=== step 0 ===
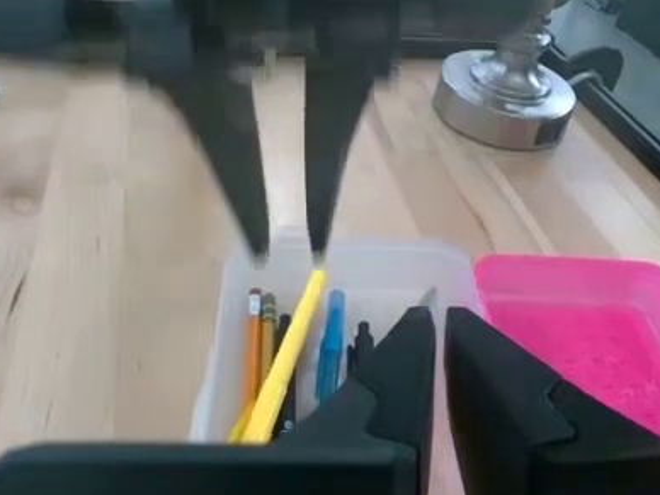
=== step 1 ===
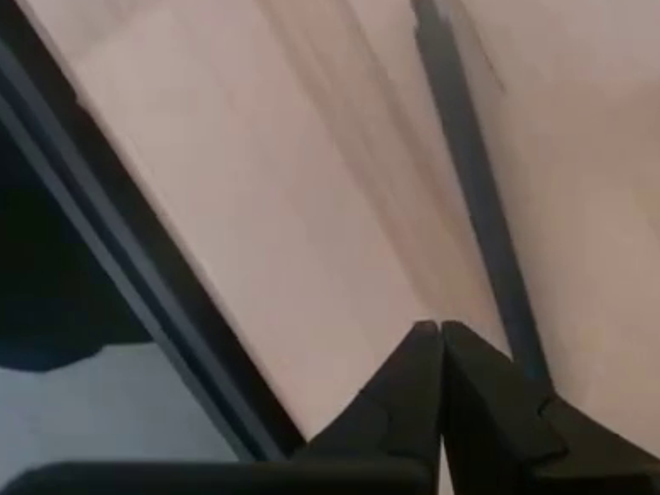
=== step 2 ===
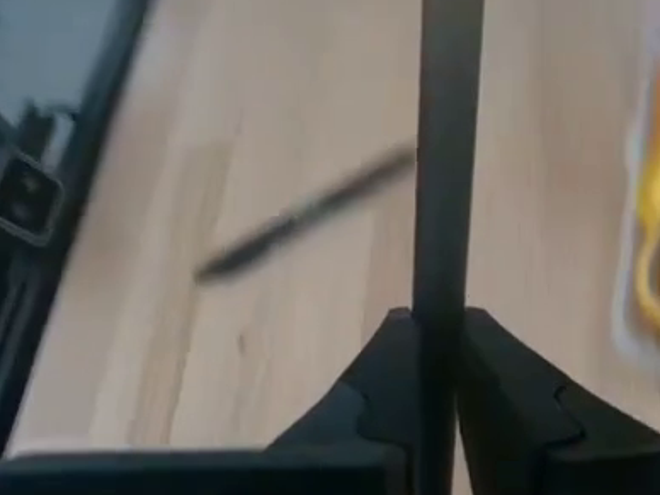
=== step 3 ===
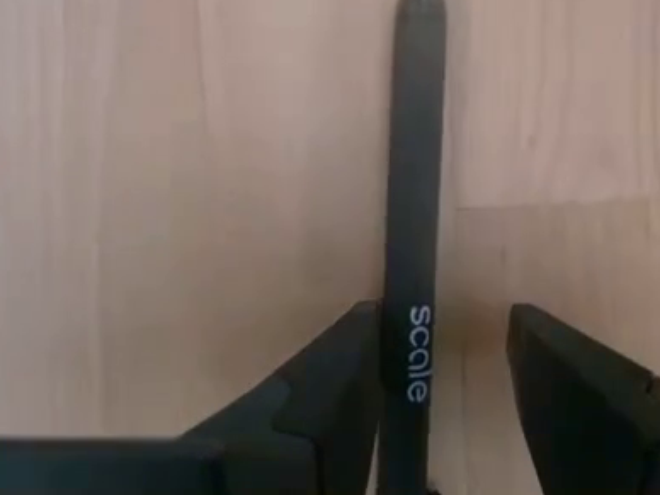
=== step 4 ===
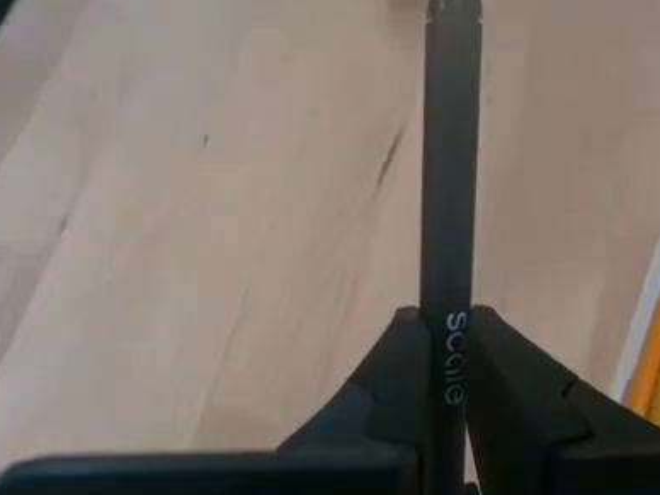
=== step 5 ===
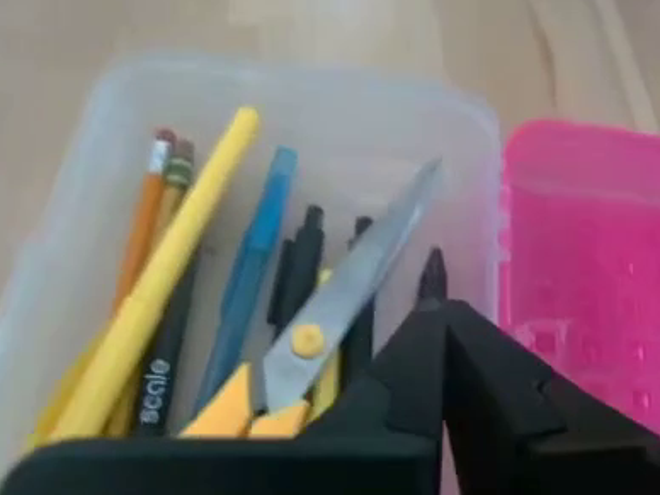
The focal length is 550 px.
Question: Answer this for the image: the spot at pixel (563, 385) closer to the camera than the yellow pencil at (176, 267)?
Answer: yes

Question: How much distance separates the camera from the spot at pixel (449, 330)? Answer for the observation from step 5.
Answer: It's about 93 mm away.

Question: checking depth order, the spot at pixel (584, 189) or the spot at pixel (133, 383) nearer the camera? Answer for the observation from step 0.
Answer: The spot at pixel (133, 383) is nearer.

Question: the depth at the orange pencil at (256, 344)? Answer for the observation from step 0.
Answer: Roughly 292 mm from the viewpoint.

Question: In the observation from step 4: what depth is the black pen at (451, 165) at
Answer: About 92 mm.

